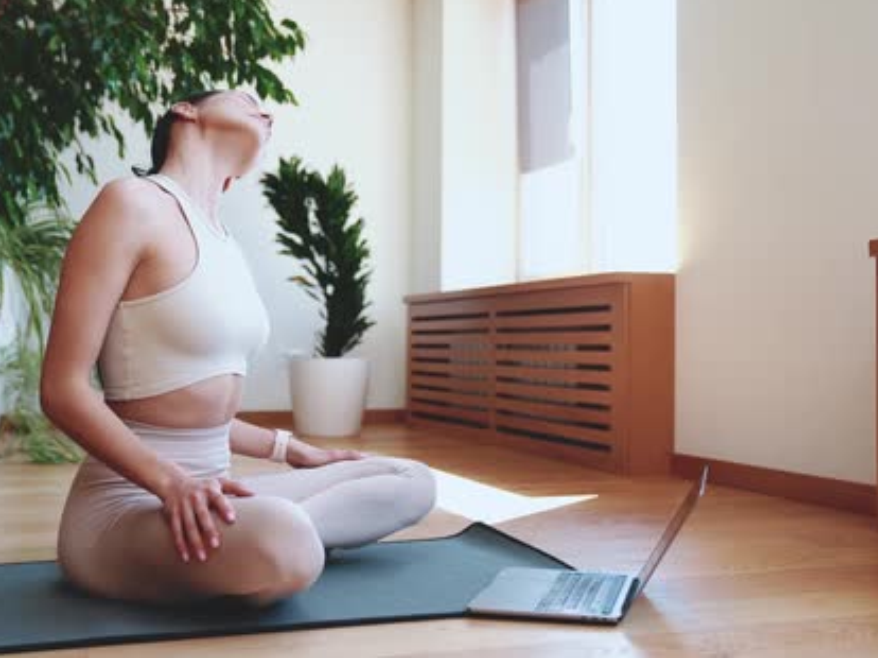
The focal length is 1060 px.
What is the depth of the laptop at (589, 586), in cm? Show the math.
Opposite edges: (467, 612), (706, 487)
Actual size ~ 44.5 cm
Size in pixels = sqrt((706 - 467)**2 + (612 - 487)**2) = 270 px
Depth = focal length * actual size / size in pixels = 1060 * 44.5 / 270 = 174.7 cm
